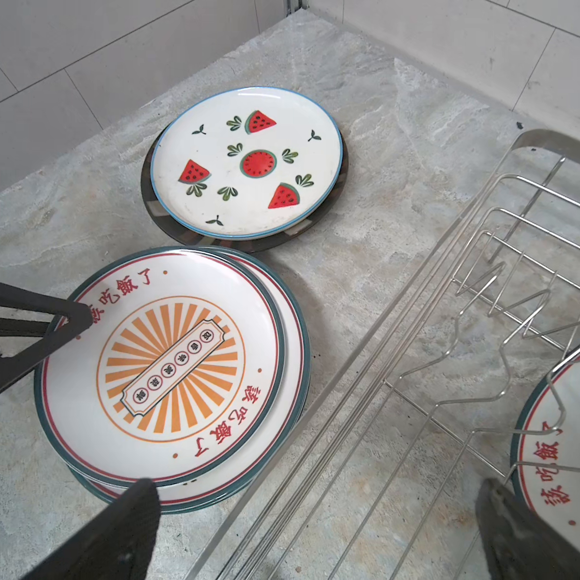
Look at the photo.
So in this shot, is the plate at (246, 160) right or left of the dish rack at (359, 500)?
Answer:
Left.
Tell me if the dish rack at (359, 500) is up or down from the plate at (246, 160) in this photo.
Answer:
Down.
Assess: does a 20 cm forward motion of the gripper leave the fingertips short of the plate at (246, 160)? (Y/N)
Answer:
Y.
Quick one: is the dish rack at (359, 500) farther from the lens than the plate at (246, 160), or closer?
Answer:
Closer.
